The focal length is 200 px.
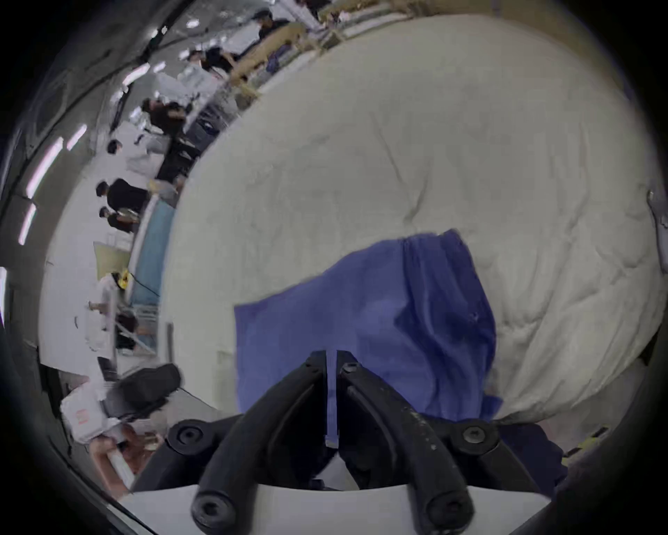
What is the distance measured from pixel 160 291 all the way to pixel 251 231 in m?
0.76

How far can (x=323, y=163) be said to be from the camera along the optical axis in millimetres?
265

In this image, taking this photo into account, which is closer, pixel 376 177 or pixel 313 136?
pixel 376 177

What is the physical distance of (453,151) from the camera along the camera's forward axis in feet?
0.55

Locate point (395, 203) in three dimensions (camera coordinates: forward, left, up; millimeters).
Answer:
(194, -64, 68)

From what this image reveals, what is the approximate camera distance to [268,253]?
280mm

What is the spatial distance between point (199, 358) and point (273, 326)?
28.8cm

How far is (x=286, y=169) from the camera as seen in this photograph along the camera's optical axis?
1.024 feet

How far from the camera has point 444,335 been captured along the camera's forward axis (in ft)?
0.44

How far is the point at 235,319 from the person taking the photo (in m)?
0.28

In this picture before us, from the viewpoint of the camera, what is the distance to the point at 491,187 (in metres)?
0.14

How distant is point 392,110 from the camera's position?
0.22 m

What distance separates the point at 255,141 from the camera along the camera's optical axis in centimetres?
43.3

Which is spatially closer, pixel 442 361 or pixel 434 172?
pixel 442 361

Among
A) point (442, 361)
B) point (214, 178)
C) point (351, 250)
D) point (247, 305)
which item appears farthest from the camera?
point (214, 178)

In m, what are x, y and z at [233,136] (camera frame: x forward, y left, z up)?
(0.597, 0.398, 0.519)

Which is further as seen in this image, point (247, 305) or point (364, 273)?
point (247, 305)

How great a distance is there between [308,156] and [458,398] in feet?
1.20

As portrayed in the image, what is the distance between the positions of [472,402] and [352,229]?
0.20m

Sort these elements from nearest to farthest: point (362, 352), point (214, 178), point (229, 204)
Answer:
1. point (362, 352)
2. point (229, 204)
3. point (214, 178)

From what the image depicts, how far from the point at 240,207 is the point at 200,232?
0.22 metres

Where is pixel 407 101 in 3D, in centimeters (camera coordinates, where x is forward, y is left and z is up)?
(21.2, -11.0, 24.9)

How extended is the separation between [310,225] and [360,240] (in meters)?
0.08
